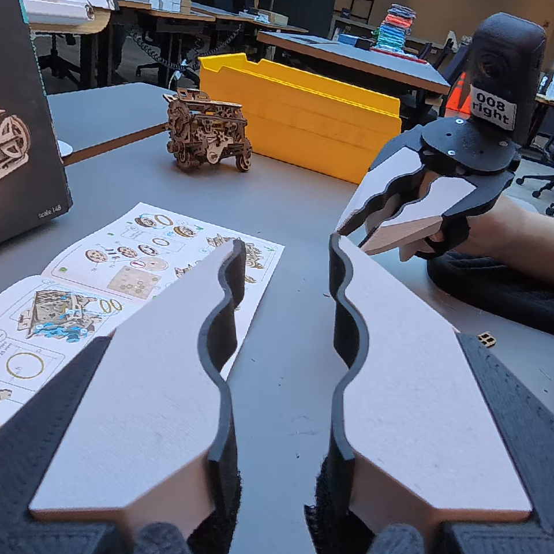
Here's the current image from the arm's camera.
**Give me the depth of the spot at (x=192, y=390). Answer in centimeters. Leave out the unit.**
8.2

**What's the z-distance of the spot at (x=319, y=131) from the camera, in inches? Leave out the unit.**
24.8

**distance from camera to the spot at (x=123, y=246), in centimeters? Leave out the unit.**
36.1

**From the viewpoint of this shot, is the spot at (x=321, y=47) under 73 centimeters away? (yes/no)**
No

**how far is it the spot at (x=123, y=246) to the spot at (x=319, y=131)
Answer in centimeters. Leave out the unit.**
36.5

